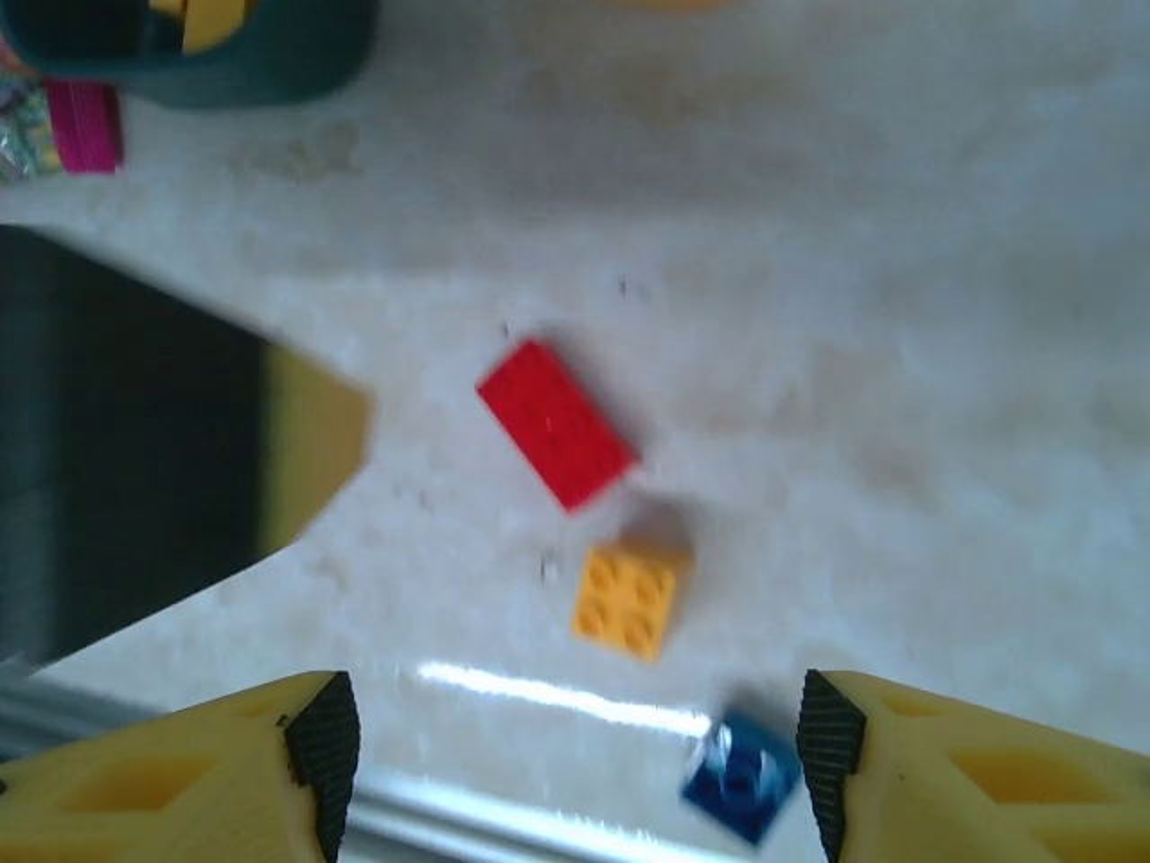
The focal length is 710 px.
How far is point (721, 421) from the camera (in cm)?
26.5
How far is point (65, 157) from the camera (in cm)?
35.0
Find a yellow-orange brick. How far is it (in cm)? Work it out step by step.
Position in the image: (629, 588)
Endpoints: (582, 576), (670, 608)
Size in the image = sqrt((670 - 582)^2 + (608 - 576)^2) = 94 px
Physical size: about 3.1 cm
Distance = focal length * physical size / size in the image = 710 * 3.1 / 94 = 23.4 cm
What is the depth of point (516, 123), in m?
0.293
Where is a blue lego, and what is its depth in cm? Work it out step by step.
Position in the image: (744, 774)
Endpoints: (699, 748), (783, 802)
Size in the image = sqrt((783 - 699)^2 + (802 - 748)^2) = 100 px
Physical size: about 3.2 cm
Distance = focal length * physical size / size in the image = 710 * 3.2 / 100 = 22.7 cm
